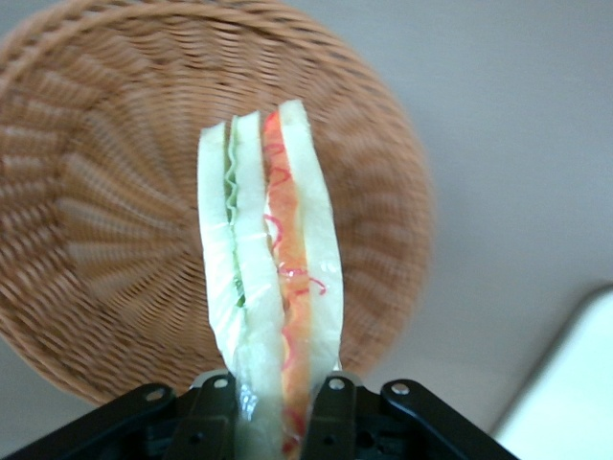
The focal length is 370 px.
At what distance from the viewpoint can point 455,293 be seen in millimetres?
310

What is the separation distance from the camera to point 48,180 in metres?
0.25

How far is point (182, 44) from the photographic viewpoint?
218 millimetres

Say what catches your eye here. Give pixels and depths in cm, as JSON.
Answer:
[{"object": "sandwich", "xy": [273, 279], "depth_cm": 13.6}, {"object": "basket", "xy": [105, 250], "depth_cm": 27.2}]

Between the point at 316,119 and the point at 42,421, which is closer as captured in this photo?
the point at 316,119

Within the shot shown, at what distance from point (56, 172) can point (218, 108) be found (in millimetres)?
120

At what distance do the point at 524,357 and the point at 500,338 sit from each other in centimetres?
3.3

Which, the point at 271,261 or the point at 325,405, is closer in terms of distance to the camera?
the point at 325,405

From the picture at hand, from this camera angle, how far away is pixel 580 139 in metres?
0.27

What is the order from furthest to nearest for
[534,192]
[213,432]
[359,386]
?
[534,192] → [359,386] → [213,432]

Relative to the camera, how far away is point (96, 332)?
0.919 feet

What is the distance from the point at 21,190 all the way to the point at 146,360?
0.15 m

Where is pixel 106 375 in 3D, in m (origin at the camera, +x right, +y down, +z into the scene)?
(-0.149, 0.103, 0.272)

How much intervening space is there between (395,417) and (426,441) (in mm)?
12

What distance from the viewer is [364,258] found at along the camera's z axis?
276mm

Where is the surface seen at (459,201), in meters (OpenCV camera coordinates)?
(0.115, -0.025, 0.283)

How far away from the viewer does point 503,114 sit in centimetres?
26.3

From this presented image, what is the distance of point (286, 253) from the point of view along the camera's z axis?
0.456 feet
